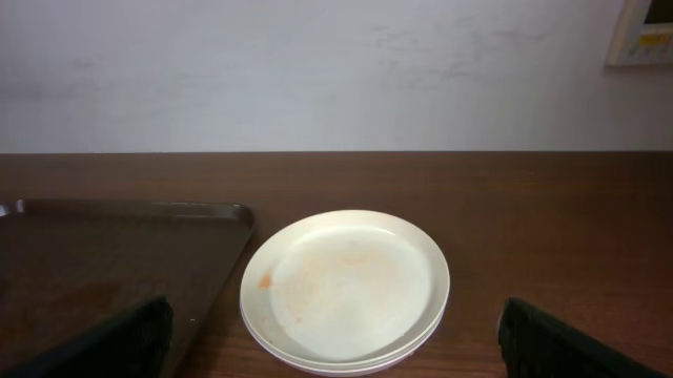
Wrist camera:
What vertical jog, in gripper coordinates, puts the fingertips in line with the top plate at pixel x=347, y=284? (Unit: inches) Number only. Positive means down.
6
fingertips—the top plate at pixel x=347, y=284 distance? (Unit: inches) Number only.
9
